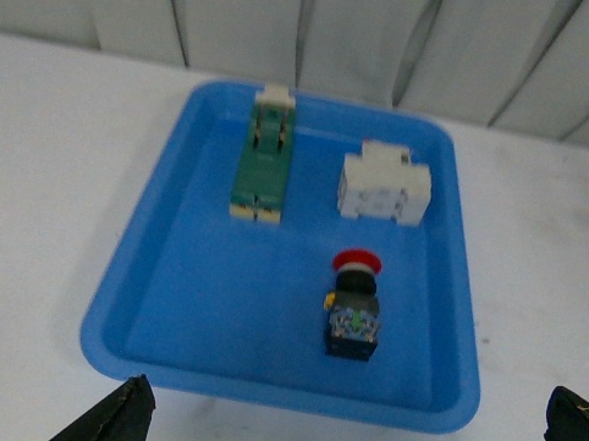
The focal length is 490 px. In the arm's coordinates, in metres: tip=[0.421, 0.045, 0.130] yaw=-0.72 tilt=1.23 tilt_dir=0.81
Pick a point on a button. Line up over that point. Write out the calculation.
Button: pixel (352, 313)
Spot straight below the gripper: below the picture
Error right in the picture ≈ 0.056 m
Error up in the picture ≈ 0.155 m
Picture right, in the arm's axes = (cos(yaw), sin(yaw)) = (cos(-0.72), sin(-0.72)) = (0.752, -0.659)
Picture up, in the arm's axes = (-sin(yaw), cos(yaw)) = (0.659, 0.752)
Move = error right × picture right + error up × picture up = 0.056 × (0.752, -0.659) + 0.155 × (0.659, 0.752) = (0.144, 0.080) m
Target = tip + move = (0.421, 0.045) + (0.144, 0.080) = (0.565, 0.125) m
Distance to move = √(0.144² + 0.080²) = 0.165 m
Lined up before moving (within 0.02 m)? 0.165 ≥ 0.02, so no
